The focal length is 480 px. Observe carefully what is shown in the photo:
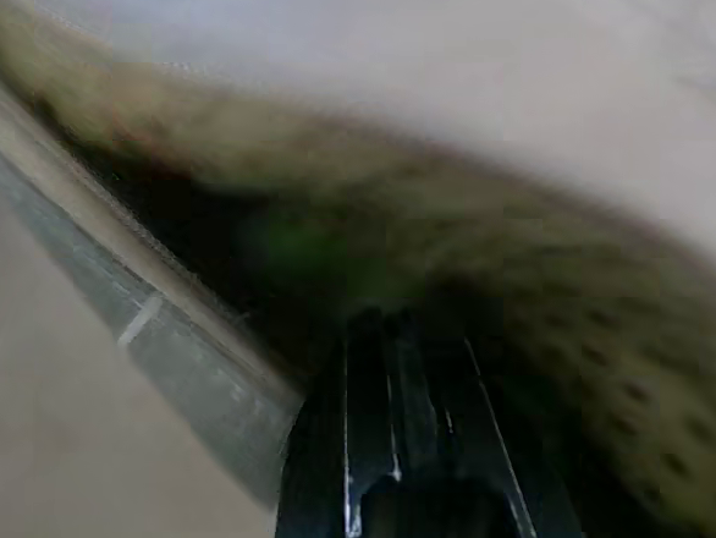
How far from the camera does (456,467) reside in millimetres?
58

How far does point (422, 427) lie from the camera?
6.2cm

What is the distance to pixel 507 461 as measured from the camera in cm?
5.9

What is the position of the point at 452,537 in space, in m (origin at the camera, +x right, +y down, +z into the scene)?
(0.011, 0.032, 0.055)

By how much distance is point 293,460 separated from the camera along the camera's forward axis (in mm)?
62

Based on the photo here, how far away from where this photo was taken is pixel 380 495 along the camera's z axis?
5.6cm

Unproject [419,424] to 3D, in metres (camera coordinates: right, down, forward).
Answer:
(0.008, 0.020, 0.062)

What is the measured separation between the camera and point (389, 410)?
0.06 m

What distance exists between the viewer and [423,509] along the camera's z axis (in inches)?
2.20

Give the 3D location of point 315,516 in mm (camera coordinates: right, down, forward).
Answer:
(-5, 29, 55)

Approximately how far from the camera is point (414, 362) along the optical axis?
71 millimetres

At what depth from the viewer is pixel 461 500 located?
5.7 centimetres
